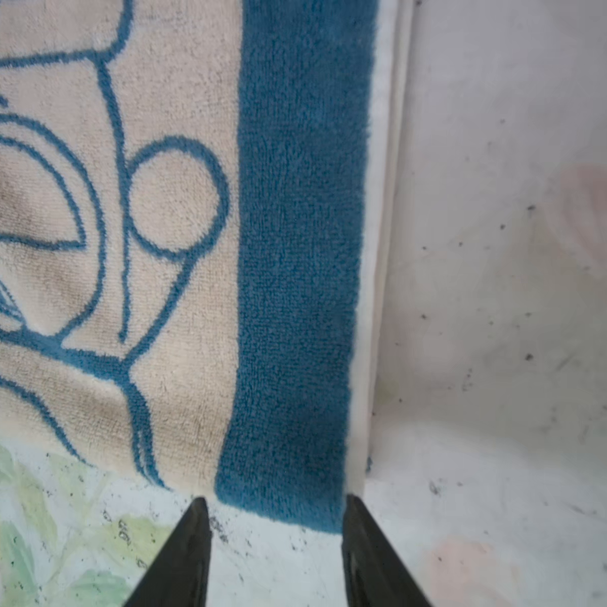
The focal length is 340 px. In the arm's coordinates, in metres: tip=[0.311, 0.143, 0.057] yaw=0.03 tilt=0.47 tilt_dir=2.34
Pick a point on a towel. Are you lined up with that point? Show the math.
Towel: pixel (98, 184)
Spot straight below the gripper: (305, 448)
Offset right in the picture ≈ -0.080 m
Offset up in the picture ≈ 0.095 m
Picture right, in the arm's axes = (cos(yaw), sin(yaw)) = (cos(0.03), sin(0.03)) = (1.000, 0.030)
Picture up, in the arm's axes = (-sin(yaw), cos(yaw)) = (-0.030, 1.000)
Move = offset right × picture right + offset up × picture up = -0.080 × (1.000, 0.030) + 0.095 × (-0.030, 1.000) = (-0.083, 0.093) m
Goal = tip + move = (0.311, 0.143) + (-0.083, 0.093) = (0.228, 0.236) m
Length of the move = √((-0.083)² + 0.093²) = 0.125 m
Lined up (within 0.02 m)? 0.125 ≥ 0.02, so no
